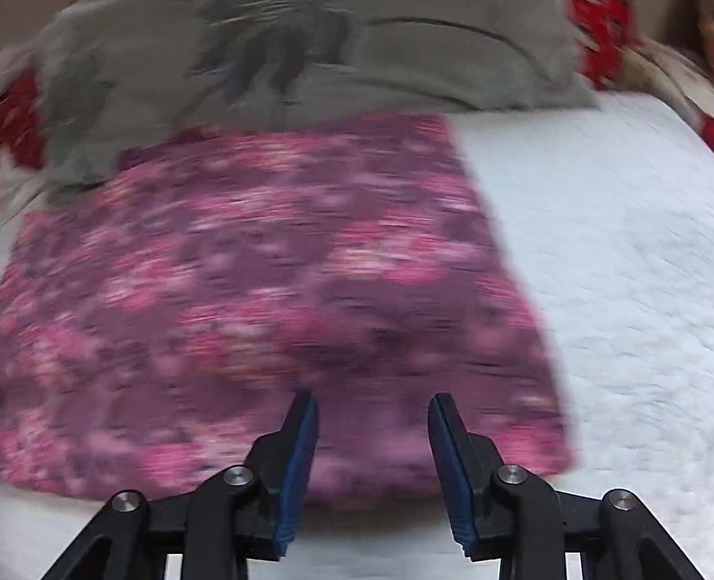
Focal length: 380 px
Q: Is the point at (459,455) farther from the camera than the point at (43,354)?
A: no
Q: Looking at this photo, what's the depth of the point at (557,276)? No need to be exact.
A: 8 in
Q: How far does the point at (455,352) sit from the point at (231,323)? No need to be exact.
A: 4 in
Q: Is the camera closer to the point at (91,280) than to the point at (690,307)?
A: no
